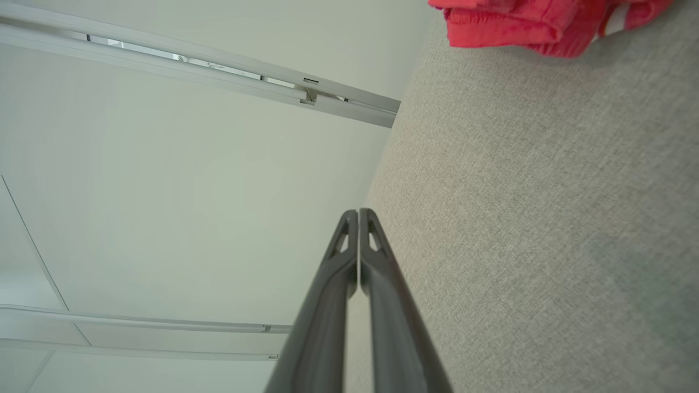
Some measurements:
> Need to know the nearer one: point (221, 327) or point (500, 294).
Point (500, 294)
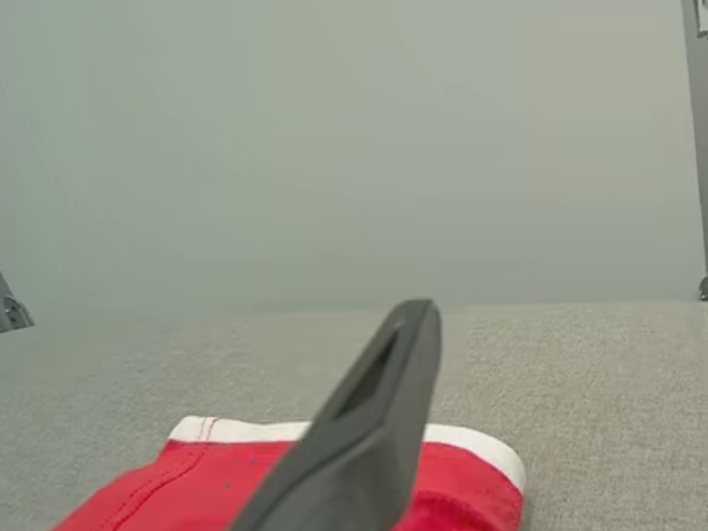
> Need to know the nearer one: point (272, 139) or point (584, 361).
Point (584, 361)
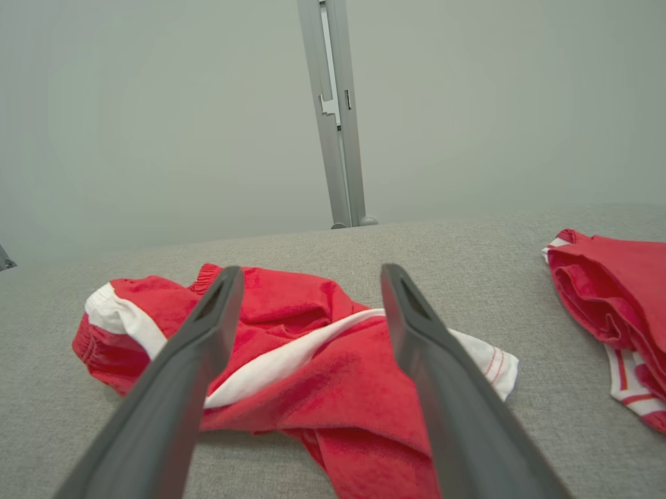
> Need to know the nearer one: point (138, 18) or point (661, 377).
Point (661, 377)
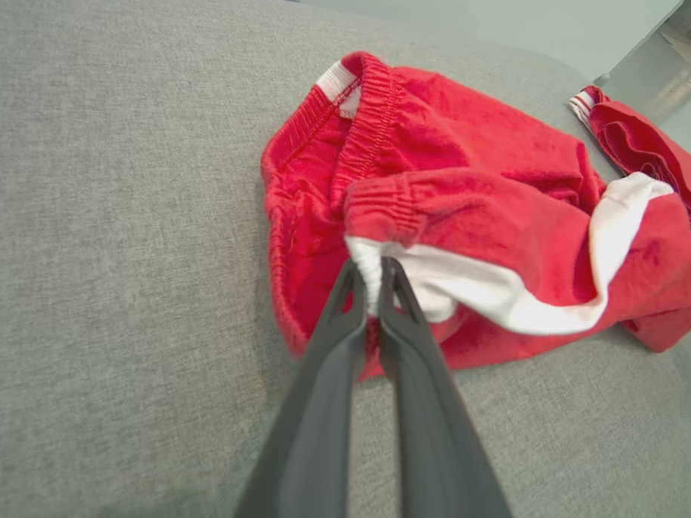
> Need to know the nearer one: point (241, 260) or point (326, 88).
Point (241, 260)
